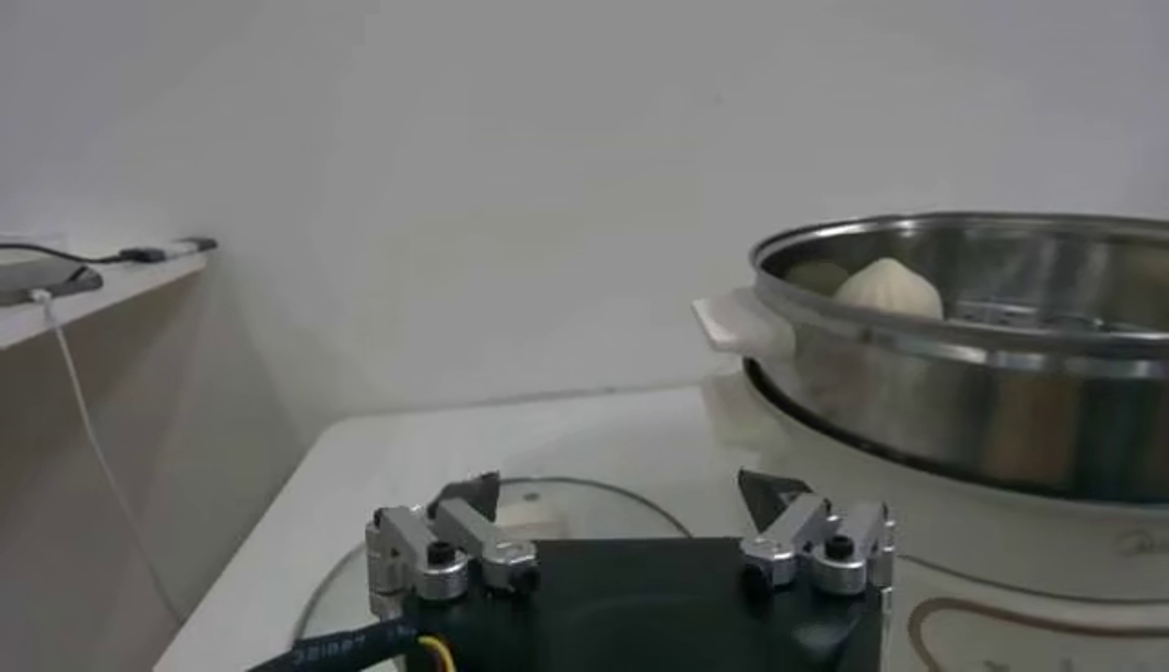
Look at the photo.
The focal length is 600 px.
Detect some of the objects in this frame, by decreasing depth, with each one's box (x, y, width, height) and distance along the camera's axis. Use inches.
- white steamed bun: [835, 257, 109, 63], 16.9 in
- white electric cooker: [703, 367, 466, 305], 11.0 in
- metal steamer pot: [694, 212, 475, 290], 9.3 in

